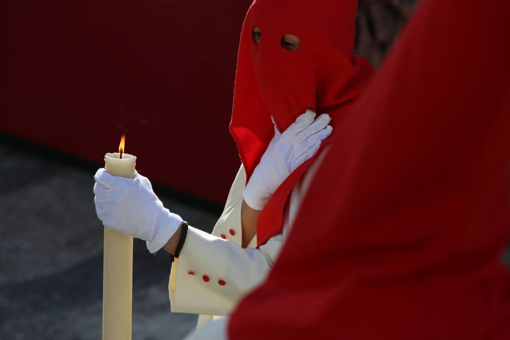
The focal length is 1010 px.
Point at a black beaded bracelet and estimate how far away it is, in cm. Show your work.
Pixel: (180, 241)
Edge pixels: (172, 261), (186, 221)
Size in pixels = sqrt((186 - 172)**2 + (261 - 221)**2) = 42 px
True size ~ 6.6 cm
Depth = focal length * true size / size in pixels = 1010 * 6.6 / 42 = 158.7 cm
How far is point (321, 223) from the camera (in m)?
1.013
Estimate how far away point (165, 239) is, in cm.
156.4
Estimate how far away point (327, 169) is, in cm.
102.5
